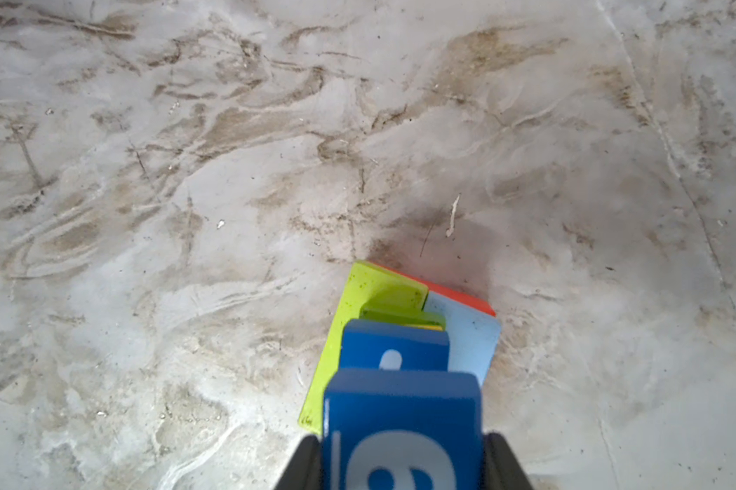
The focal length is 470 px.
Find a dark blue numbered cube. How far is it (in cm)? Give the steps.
Position in the image: (400, 420)
Opposite edges: (324, 470), (480, 474)
Apparent span = √((480 - 324)² + (474 - 470)²) = 156 px
Actual span ≈ 2.8 cm
Depth = focal length · actual span / apparent span = 470 · 2.8 / 156 = 8.4 cm
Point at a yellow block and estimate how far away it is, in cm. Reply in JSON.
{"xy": [372, 283], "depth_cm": 17.5}
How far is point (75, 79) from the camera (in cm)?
23.6
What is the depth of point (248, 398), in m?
0.219
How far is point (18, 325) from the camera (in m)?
0.229
